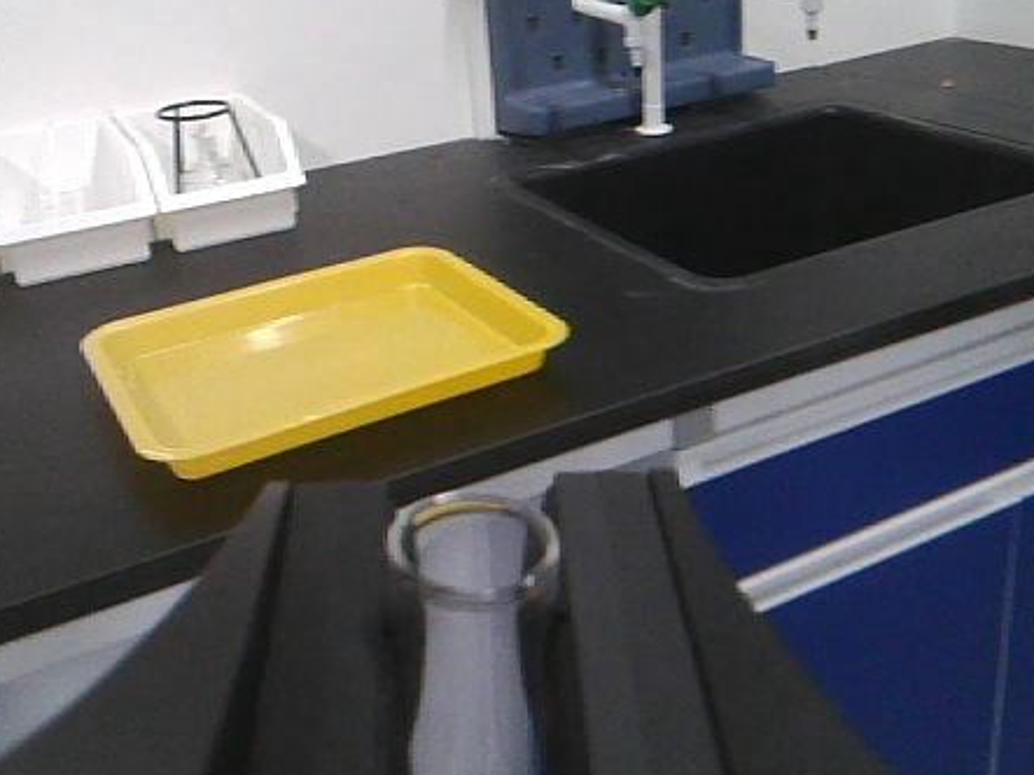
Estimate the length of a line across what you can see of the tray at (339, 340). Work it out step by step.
True span ≈ 32.6 cm
Endpoints: (117, 412), (506, 287)
Span in pixels = √((506 − 117)² + (412 − 287)²) = 409 px
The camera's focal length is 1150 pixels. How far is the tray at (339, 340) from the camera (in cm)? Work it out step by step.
Distance = focal length × true span ÷ span in pixels = 1150 × 32.6 ÷ 409 = 91.7 cm
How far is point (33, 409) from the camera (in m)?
0.90
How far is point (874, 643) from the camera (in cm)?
106.6
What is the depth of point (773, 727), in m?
0.08
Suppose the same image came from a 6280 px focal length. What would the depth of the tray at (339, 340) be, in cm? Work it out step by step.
Distance = focal length × true span ÷ span in pixels = 6280 × 32.6 ÷ 409 = 500.6 cm
